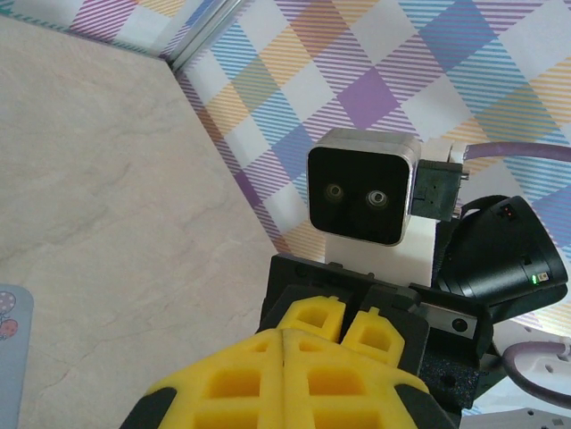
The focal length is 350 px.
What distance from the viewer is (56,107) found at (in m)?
0.47

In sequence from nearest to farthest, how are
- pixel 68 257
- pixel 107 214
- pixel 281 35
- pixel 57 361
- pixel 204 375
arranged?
pixel 204 375 → pixel 57 361 → pixel 68 257 → pixel 107 214 → pixel 281 35

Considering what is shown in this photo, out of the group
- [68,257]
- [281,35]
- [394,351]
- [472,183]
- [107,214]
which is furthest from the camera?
[281,35]

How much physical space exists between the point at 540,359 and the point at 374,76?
1.747 ft

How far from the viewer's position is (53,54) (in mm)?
514

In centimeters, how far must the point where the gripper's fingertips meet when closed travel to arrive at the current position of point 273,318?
4.0

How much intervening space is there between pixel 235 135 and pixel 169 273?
1.370 feet

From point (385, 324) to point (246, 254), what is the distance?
1.708 ft

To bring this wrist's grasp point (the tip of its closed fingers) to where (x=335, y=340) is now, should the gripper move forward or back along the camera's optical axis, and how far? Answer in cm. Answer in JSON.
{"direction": "forward", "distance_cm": 3.7}

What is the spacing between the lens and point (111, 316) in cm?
38.8

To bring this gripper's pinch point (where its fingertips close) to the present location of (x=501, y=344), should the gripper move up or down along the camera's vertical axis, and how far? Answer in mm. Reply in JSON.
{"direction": "down", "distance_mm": 66}

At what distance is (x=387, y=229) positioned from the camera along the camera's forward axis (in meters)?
0.14

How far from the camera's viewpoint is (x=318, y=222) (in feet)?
0.51

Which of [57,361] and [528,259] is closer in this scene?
[528,259]

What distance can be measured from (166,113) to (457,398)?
65.1 centimetres

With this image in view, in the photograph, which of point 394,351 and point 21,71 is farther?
point 21,71

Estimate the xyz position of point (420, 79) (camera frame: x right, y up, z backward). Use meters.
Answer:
(0.249, 0.241, -0.618)

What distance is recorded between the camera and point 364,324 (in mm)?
126

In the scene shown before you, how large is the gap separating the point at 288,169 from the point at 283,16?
30.7cm

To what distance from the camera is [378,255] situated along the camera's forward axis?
161 millimetres

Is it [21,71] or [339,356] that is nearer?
[339,356]

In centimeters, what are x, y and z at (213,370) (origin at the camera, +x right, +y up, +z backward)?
(-1.3, -3.1, -7.0)

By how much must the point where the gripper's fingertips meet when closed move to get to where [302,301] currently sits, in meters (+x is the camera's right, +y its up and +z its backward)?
(0.008, 0.001, -0.048)

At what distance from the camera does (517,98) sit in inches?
22.18

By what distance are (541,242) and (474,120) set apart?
1.605 ft

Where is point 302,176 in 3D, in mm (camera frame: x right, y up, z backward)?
(48, 83, -749)

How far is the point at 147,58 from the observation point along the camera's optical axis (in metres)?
0.71
